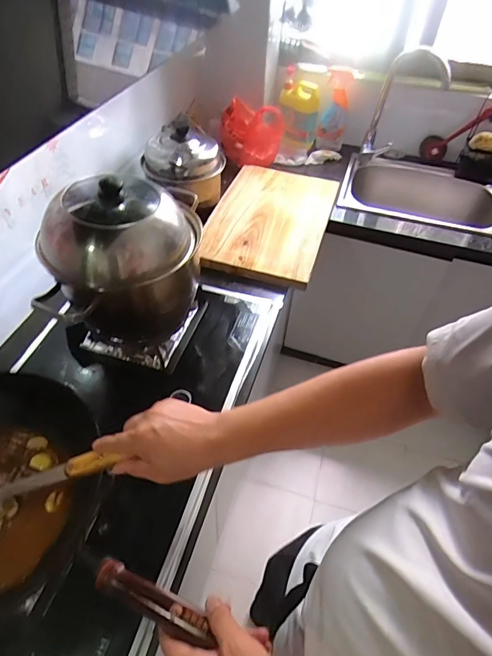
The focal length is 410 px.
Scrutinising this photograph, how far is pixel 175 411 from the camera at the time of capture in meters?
0.465

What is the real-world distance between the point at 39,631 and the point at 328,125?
1.550 m

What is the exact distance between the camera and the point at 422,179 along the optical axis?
4.958 feet

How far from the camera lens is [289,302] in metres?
1.671

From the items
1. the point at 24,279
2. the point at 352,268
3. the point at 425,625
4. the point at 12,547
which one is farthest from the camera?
the point at 352,268

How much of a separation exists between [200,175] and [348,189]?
48.9 centimetres

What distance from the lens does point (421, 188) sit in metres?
1.523

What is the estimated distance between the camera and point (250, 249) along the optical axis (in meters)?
1.096

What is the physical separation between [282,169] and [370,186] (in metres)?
0.337

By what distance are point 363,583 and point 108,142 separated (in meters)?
1.301

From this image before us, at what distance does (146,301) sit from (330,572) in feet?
1.582

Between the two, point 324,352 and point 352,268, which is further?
point 324,352

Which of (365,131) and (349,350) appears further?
(349,350)

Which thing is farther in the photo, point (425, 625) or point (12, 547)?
point (12, 547)

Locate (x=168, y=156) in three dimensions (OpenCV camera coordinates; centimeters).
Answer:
(-19.6, -43.4, 104.0)

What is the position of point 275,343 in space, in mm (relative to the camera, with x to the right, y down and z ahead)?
(132, 68, 1836)

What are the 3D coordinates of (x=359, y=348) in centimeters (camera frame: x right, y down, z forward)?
(50.1, 9.0, 181.3)

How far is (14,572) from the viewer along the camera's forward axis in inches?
20.72

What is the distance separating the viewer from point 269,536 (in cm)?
134.2

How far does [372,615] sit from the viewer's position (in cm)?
30.2

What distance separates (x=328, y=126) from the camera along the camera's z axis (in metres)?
1.466

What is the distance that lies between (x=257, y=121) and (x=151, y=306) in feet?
3.015

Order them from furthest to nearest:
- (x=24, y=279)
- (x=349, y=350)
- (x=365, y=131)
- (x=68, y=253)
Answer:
(x=349, y=350) → (x=365, y=131) → (x=24, y=279) → (x=68, y=253)
